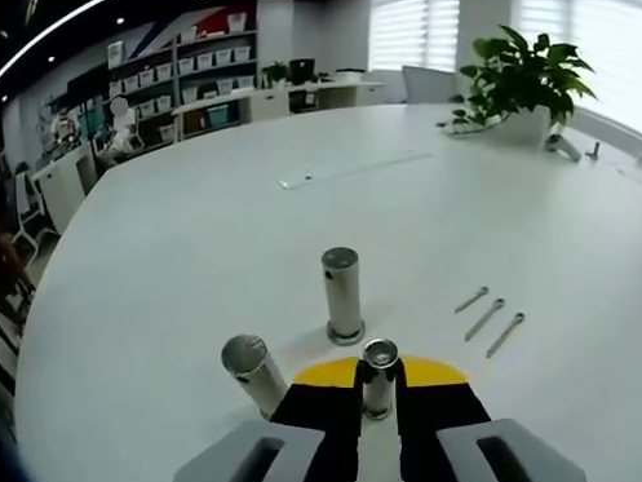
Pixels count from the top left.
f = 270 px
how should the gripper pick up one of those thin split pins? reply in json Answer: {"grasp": "pinch across the thin shaft", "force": "light", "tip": "close slowly so it doesn't roll or slide away"}
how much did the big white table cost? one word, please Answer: unknown
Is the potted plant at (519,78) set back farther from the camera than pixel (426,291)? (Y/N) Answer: Y
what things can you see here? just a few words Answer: metal cylinders, cotter pins, plants, table, shelves with bins
